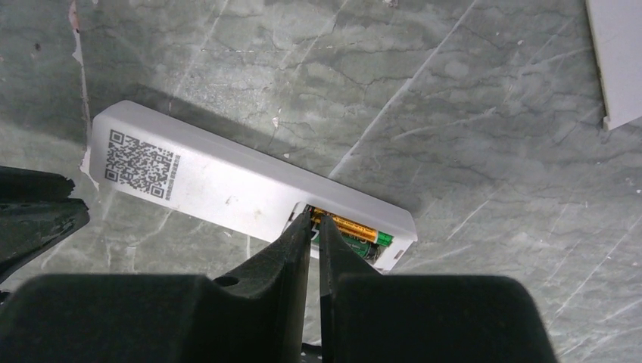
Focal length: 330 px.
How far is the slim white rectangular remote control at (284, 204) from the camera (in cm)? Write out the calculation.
Physical size ~ 14.7 cm
Opposite edges: (92, 134), (406, 249)
Size in the image = sqrt((406 - 92)**2 + (249 - 134)**2) = 334 px
Depth = focal length * physical size / size in the image = 330 * 14.7 / 334 = 14.5 cm
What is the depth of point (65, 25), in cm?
12.9
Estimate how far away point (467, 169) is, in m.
0.160
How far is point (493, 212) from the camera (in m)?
0.174
